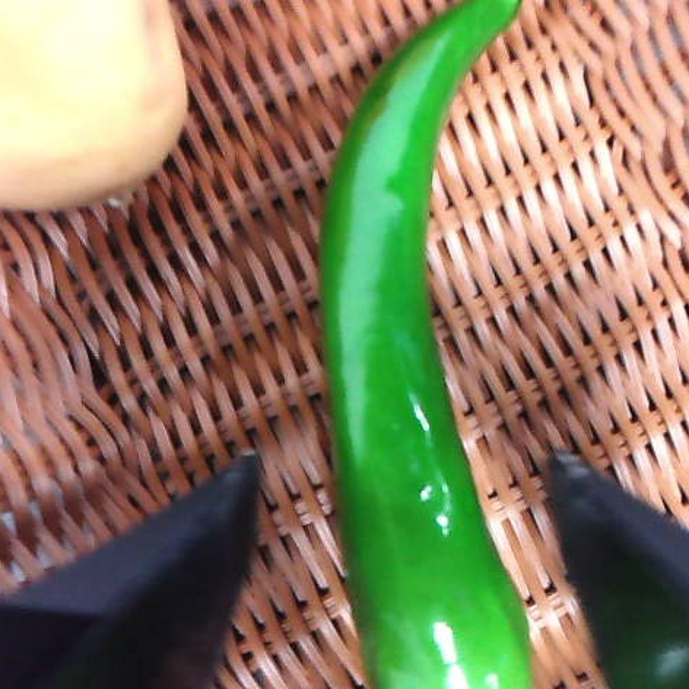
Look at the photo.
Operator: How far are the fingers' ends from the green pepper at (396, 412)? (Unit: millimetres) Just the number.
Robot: 16
